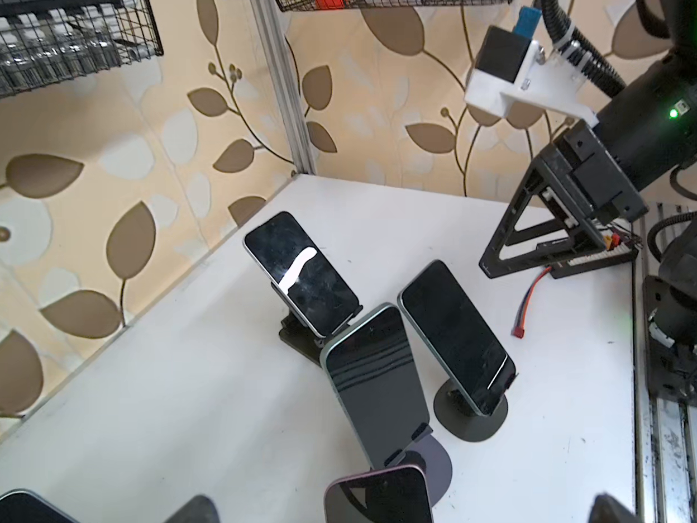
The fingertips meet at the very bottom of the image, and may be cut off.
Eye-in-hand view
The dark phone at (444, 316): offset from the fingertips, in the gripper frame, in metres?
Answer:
Right 0.040 m; down 0.090 m; forward 0.258 m
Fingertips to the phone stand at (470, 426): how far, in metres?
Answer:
0.343 m
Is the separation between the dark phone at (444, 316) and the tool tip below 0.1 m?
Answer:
No
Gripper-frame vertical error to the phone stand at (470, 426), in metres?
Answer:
Down 0.219 m
